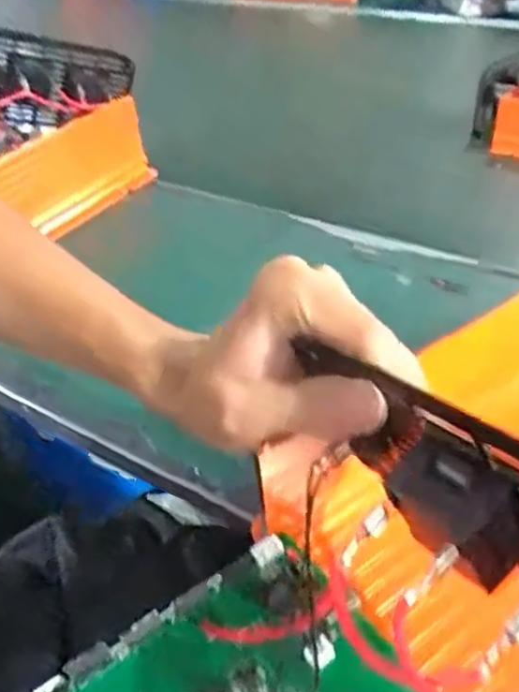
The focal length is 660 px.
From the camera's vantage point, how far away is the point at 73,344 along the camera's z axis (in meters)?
0.319

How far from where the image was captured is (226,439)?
24.0 cm

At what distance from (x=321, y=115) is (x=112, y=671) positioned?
138.8cm

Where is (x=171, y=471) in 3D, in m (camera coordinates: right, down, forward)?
(-0.047, 0.068, 0.349)

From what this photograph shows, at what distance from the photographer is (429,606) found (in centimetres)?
20.4

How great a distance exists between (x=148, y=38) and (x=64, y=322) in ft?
5.078

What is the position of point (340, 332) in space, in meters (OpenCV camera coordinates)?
(0.028, -0.004, 0.225)

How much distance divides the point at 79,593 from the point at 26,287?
0.819 ft

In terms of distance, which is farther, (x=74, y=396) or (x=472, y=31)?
(x=472, y=31)

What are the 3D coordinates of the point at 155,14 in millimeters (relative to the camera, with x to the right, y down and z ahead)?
(-240, -771, 1634)

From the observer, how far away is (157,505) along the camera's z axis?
0.563 meters

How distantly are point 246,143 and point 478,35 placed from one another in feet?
1.978

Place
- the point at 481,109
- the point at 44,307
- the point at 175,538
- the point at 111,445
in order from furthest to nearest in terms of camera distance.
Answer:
the point at 481,109, the point at 175,538, the point at 111,445, the point at 44,307

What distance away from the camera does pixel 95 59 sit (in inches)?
27.62

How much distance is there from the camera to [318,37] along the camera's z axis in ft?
4.692

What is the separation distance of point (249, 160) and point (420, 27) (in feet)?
1.632

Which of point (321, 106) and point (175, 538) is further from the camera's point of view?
point (321, 106)

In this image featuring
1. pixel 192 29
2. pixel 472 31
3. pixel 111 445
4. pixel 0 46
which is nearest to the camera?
pixel 111 445

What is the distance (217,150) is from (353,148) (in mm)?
354

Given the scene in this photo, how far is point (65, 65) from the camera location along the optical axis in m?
0.691

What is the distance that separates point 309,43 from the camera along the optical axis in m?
1.445

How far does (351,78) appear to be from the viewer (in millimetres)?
1450

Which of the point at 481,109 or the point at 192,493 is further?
the point at 481,109
